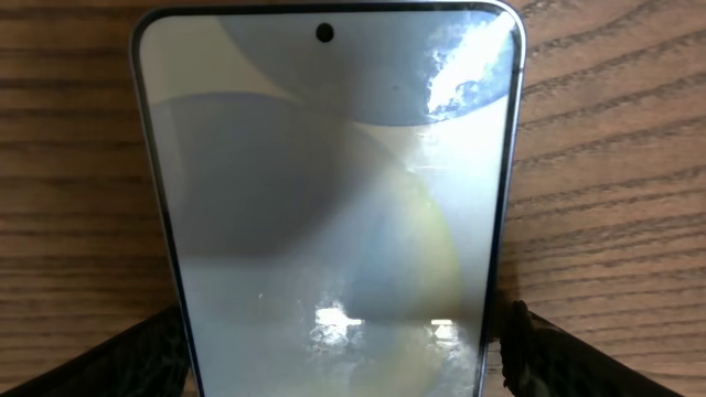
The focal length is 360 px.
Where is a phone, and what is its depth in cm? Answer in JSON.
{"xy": [329, 110], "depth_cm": 7.1}
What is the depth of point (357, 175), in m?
0.075
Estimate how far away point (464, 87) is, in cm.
7.0
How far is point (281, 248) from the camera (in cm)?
8.0
